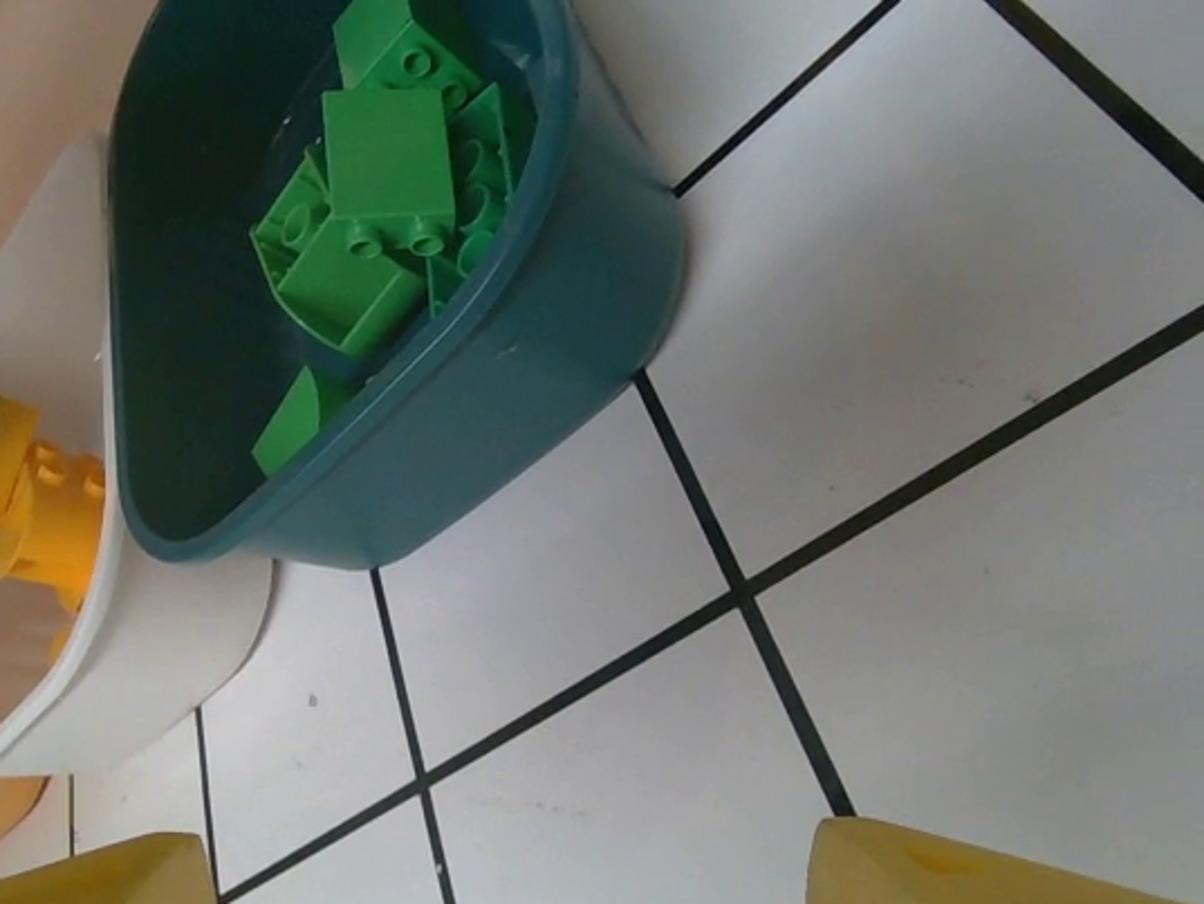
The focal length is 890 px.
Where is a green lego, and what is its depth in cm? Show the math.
Position in the image: (393, 43)
Opposite edges: (339, 56), (474, 56)
Size in pixels = 474 - 339 = 135 px
Physical size ≈ 4.3 cm
Depth = focal length × physical size / size in pixels = 890 × 4.3 / 135 = 28.3 cm
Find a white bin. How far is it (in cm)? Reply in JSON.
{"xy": [164, 633], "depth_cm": 26.4}
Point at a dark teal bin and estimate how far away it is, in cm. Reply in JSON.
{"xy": [483, 386], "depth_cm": 18.3}
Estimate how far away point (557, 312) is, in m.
0.176
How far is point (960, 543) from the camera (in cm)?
15.5
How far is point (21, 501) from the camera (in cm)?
29.8
